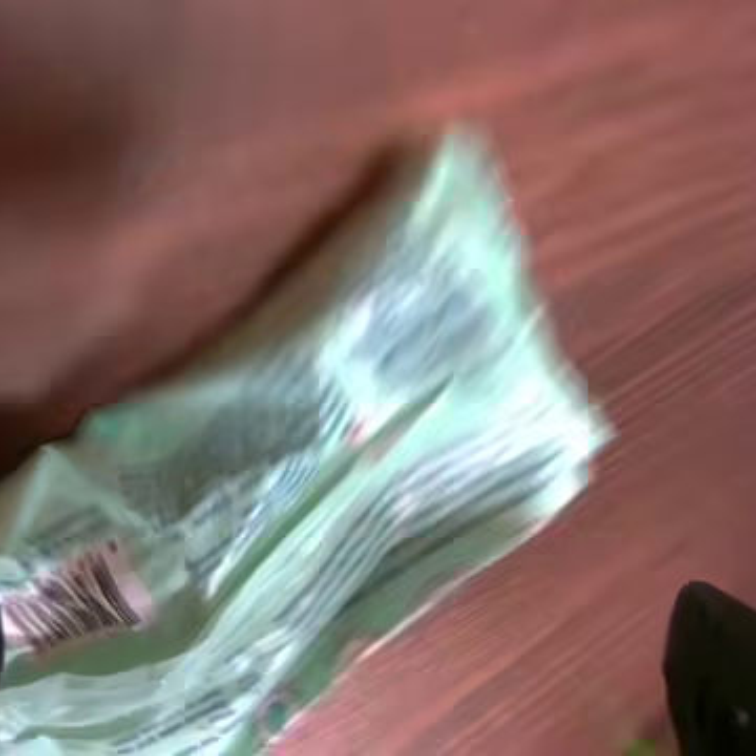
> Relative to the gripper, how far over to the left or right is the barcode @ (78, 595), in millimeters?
Just about 44 mm left.
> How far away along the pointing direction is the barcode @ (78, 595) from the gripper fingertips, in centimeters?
Roughly 2.4 cm.
